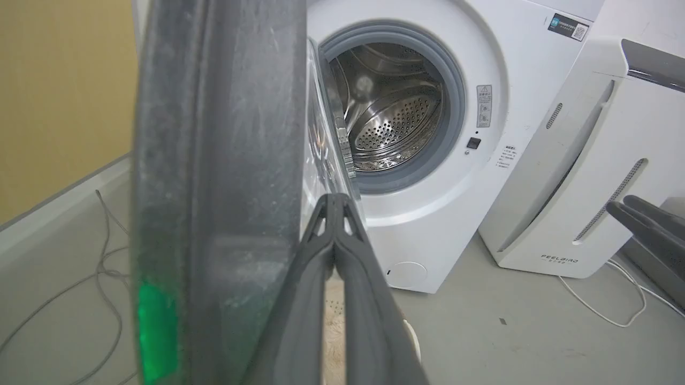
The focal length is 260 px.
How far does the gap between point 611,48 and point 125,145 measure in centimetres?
154.9

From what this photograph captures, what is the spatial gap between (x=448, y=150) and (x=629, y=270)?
1.207m

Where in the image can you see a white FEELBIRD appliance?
[577,161]

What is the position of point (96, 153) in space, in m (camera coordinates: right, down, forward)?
(-0.827, -0.106, 0.865)

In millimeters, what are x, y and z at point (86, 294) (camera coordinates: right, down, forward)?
(-605, 267, 601)

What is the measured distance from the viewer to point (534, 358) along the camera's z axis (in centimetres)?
66.9

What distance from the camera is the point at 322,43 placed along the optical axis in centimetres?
45.5

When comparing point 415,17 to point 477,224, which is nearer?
point 415,17

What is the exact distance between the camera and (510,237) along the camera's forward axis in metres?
0.908

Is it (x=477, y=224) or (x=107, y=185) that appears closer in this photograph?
(x=477, y=224)

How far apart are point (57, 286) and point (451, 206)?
958 millimetres

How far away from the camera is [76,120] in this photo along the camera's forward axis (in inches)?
30.23

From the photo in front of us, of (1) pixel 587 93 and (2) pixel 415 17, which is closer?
(2) pixel 415 17

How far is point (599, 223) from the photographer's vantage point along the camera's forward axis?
0.789 meters

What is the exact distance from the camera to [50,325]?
1.727 feet

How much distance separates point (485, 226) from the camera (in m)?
1.037

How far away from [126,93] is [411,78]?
3.259 ft

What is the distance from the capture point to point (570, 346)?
71.6 cm
